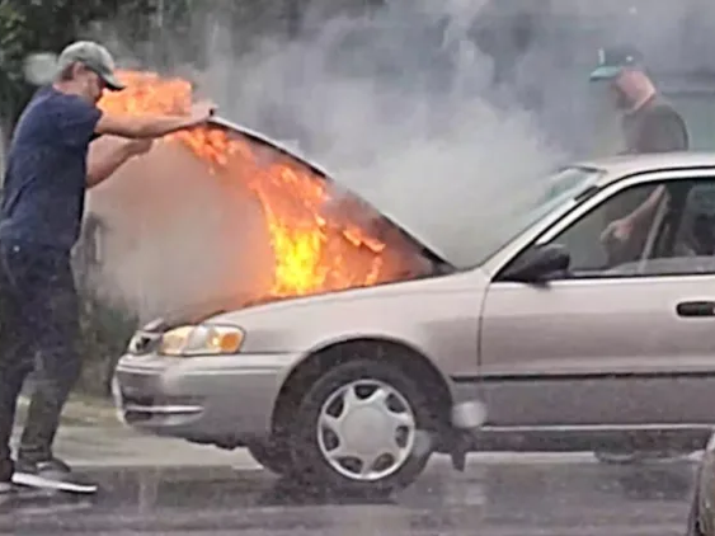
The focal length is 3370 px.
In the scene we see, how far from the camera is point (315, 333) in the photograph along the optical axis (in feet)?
44.9

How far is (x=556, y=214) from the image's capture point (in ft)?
46.5

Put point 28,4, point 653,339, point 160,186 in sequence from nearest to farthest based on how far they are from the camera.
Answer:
point 653,339 < point 160,186 < point 28,4

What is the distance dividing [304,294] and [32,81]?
25.8ft

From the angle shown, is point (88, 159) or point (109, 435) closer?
point (88, 159)

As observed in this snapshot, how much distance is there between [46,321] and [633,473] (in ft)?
10.2

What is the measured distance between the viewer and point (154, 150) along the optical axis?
628 inches

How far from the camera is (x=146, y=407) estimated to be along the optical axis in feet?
45.9

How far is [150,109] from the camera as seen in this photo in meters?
15.8

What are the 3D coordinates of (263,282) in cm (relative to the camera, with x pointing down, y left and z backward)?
(7, 42, -1525)

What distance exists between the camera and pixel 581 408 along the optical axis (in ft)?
45.1

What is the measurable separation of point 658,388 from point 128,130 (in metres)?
2.39

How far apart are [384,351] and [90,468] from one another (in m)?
2.71

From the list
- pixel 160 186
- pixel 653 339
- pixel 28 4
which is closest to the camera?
pixel 653 339

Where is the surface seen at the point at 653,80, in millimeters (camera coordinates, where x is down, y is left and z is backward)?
(-1130, -1785, -20383)

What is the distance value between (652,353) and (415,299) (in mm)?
985

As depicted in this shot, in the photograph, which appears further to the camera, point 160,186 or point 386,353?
point 160,186

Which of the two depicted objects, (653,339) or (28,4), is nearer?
(653,339)

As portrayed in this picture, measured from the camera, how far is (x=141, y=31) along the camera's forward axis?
70.0 ft

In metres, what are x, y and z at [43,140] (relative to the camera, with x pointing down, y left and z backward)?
(-0.52, 1.27, -13.65)

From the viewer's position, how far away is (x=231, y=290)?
15.8 meters

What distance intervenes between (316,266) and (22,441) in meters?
1.69

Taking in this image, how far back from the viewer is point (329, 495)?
13.7m
